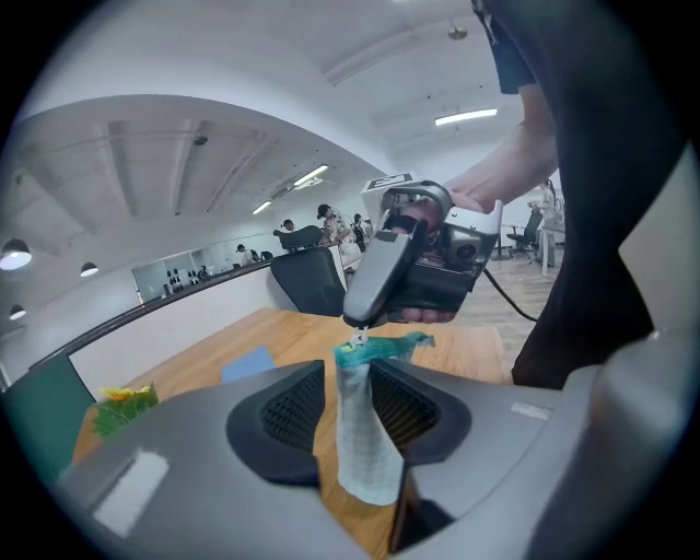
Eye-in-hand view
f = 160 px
Q: What is the depth value of the spot at (298, 301)?
A. 0.91 m
B. 0.54 m
A: A.
Q: In this image, which is closer: the spot at (223, 190) or the spot at (305, 190)?
A. the spot at (305, 190)
B. the spot at (223, 190)
A: B.
Q: How far would I have to move to get from the spot at (199, 265) to the spot at (236, 153) in a straight line?
A. 3.26 m
B. 6.76 m
C. 1.58 m
A: A.
Q: How much farther from the camera is the spot at (199, 265) than the spot at (331, 220)?
A. 0.67 m
B. 1.19 m
A: B.
